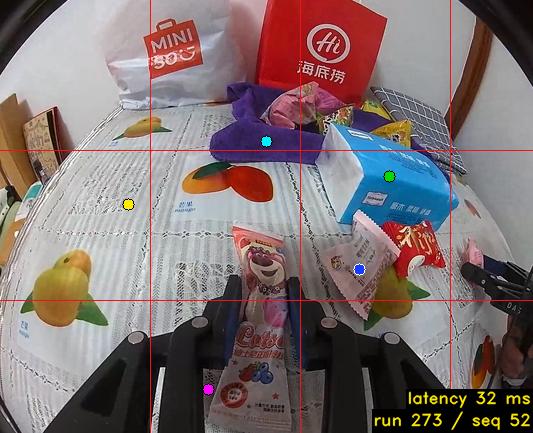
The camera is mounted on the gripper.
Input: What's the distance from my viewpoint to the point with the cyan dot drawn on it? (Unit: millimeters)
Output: ~207 millimeters
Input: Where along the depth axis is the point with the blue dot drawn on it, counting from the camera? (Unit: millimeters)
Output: ~128 millimeters
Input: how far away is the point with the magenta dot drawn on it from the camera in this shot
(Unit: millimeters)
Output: ~77 millimeters
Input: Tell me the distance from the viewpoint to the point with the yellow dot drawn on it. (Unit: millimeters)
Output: ~152 millimeters
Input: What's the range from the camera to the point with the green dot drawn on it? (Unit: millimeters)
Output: ~146 millimeters
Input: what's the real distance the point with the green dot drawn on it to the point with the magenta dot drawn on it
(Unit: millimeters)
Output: ~189 millimeters
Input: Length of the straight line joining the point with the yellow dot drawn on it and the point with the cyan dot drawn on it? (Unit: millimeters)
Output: ~144 millimeters
